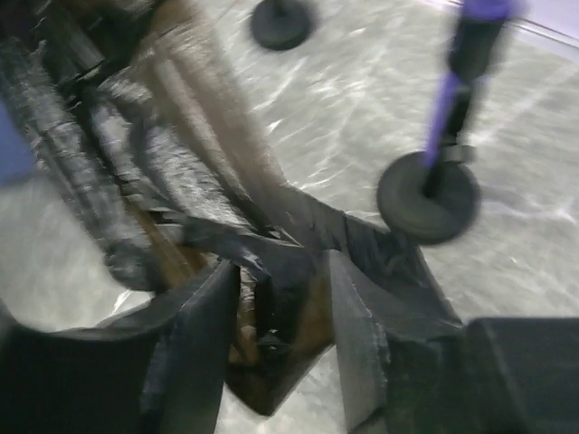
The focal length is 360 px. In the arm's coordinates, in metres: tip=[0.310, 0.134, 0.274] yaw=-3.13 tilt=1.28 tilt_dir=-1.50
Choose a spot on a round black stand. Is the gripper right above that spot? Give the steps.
Round black stand: pixel (432, 219)
Spot straight below the gripper: (337, 324)
Offset right in the image ≈ 0.111 m
Offset up in the image ≈ 0.110 m
Image right, in the arm's axes = (cos(yaw), sin(yaw)) = (cos(-3.13), sin(-3.13)) = (-1.000, -0.012)
Image up, in the arm's axes = (-sin(yaw), cos(yaw)) = (0.012, -1.000)
Move = offset right · image right + offset up · image up = 0.111 · (-1.000, -0.012) + 0.110 · (0.012, -1.000) = (-0.110, -0.111) m
New position = tip + move = (0.310, 0.134) + (-0.110, -0.111) = (0.200, 0.023) m
Length of the move = √((-0.110)² + (-0.111)²) = 0.156 m
Lined up (within 0.02 m)? 0.156 ≥ 0.02, so no
